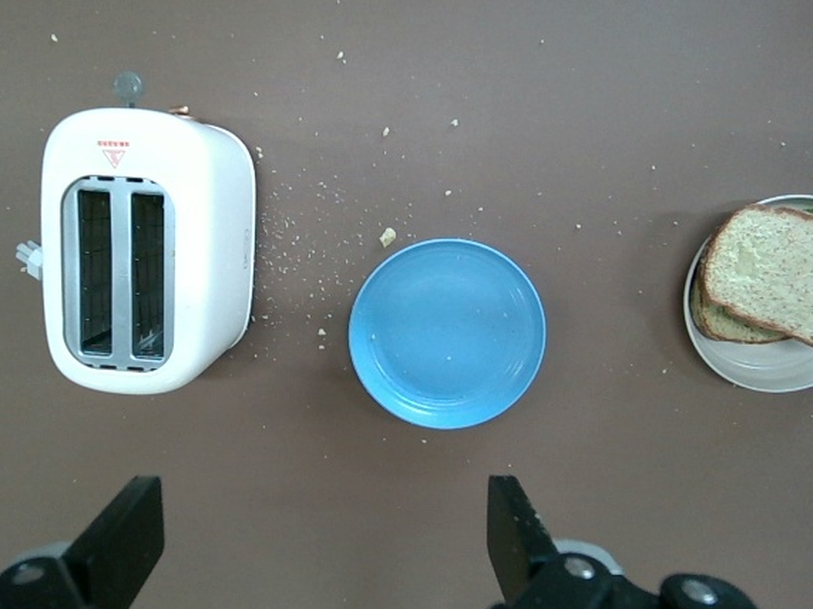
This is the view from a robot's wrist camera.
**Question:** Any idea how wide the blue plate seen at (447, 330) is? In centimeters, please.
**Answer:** 19.9 centimeters

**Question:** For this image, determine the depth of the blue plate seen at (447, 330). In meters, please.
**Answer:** 0.576 meters

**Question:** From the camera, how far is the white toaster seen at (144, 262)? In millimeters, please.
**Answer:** 439 millimeters

